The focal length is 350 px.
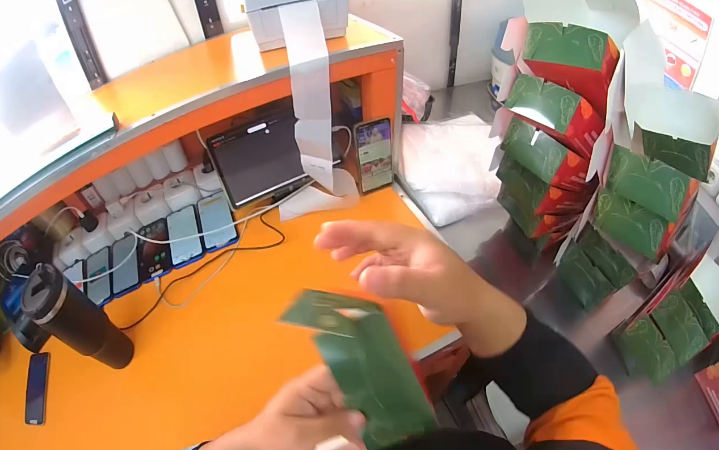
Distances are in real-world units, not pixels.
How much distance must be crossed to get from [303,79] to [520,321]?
456 mm

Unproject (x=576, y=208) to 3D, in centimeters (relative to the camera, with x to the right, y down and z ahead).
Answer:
(38.6, -3.6, 53.5)

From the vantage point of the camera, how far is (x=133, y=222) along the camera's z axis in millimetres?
696

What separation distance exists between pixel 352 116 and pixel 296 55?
1.177 feet

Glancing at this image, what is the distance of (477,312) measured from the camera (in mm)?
237

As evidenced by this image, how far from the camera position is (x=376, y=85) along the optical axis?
59.2 cm

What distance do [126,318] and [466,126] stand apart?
894 millimetres

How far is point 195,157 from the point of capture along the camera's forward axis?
2.634ft

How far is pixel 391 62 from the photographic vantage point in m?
0.562

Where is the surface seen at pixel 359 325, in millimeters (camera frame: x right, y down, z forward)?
(0, 68, 231)

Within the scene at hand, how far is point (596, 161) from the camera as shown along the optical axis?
36.1 cm

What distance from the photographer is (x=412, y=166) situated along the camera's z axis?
30.19 inches

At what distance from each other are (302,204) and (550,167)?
0.467m

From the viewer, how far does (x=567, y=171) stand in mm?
442

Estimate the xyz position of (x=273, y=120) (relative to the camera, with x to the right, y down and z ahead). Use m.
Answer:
(-0.180, -0.223, 0.702)

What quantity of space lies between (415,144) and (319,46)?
37.2 cm

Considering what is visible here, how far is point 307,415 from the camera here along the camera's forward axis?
0.229 metres
